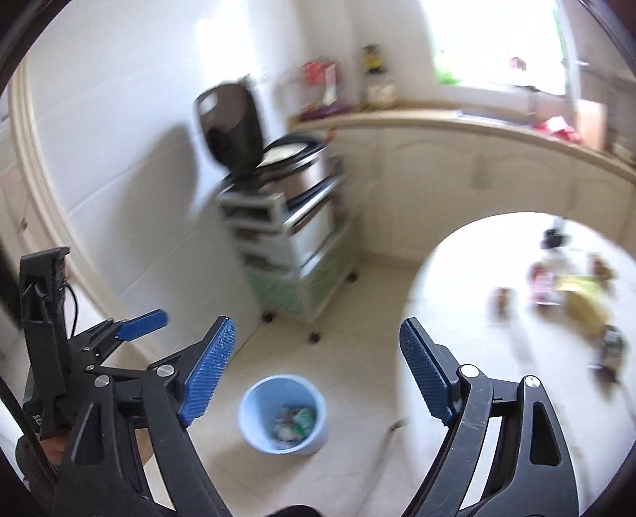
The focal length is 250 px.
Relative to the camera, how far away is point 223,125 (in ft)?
1.82

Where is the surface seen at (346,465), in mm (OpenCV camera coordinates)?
(105, 696, 614)

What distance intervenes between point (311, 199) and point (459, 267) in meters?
0.61

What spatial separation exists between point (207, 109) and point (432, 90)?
1.21m

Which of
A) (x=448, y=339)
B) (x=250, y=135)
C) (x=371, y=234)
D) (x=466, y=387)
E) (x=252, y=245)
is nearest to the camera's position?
(x=466, y=387)

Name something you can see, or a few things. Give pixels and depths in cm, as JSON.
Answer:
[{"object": "white drawer cart", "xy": [294, 258], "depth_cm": 85.3}, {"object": "wastebasket", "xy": [283, 414], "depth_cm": 71.3}, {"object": "table", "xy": [457, 286], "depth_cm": 25.8}, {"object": "open rice cooker", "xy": [254, 135], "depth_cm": 58.2}]

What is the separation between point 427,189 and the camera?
93.4 cm

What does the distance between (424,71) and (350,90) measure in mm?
461

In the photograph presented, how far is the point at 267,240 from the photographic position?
0.84m

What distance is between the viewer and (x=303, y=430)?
665 mm

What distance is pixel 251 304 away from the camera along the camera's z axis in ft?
3.71

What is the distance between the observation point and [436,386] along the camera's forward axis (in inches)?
2.78

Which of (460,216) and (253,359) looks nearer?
(460,216)

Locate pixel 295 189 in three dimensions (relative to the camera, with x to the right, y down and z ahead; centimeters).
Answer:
(-6.2, -21.9, 75.7)

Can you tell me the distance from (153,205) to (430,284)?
78.0 cm

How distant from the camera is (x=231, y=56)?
703mm

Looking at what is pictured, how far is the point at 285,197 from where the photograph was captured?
0.74 metres
